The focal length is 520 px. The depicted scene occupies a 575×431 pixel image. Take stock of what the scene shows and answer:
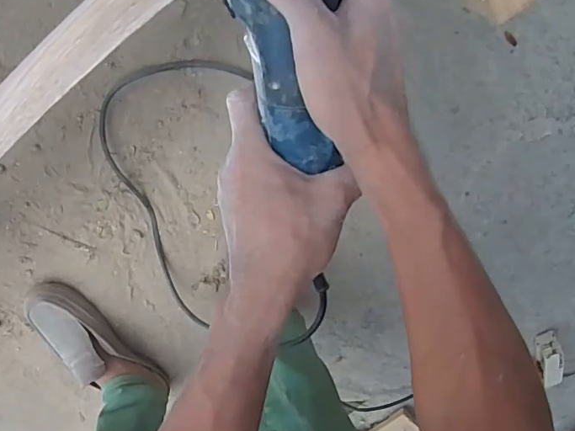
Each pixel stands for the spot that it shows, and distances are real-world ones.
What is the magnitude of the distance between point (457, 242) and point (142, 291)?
1.743 ft

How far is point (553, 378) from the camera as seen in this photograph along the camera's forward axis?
2.770 ft

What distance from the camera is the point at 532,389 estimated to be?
0.874 ft

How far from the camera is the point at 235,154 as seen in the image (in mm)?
313

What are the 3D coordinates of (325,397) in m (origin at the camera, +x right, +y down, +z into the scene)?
(0.044, 0.183, 0.507)

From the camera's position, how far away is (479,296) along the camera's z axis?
0.888 ft

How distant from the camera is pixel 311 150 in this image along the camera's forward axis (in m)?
0.310

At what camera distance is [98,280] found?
68.6 centimetres

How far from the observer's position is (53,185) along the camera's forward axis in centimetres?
59.5

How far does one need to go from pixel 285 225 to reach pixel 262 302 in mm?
46

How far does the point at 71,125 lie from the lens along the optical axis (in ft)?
1.825

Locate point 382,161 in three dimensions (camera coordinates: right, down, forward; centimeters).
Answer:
(5.0, -2.8, 26.7)

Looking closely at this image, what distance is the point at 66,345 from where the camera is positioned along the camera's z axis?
0.668 m

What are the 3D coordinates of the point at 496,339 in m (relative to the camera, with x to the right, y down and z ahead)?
(0.120, 0.065, 0.267)
